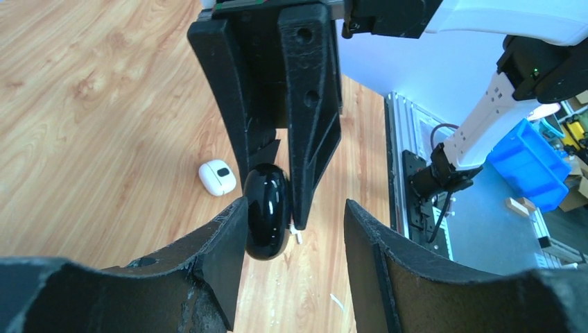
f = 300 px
Hey, which is nearer the camera, the point at column 564, row 71 or the point at column 105, row 155? Return JSON.
=> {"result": "point at column 564, row 71"}
Say whether the point at column 57, row 237 sits closer to the lens than the point at column 269, row 161 does. Return JSON.
=> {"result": false}
The point at column 93, row 230 — depth, in centimeters? Return JSON.
=> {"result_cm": 34.3}
Estimate how far the point at column 564, row 71 lies from the point at column 93, row 230 in the physical scene. [centimeters] Return JSON.
=> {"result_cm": 54.7}
does the point at column 389, row 263 sit closer to the lens than the point at column 272, row 91 does
Return JSON.
=> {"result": true}
I want to know how far the point at column 272, row 91 is from the point at column 389, row 263. [centimeters] Return JSON.
=> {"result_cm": 14.1}
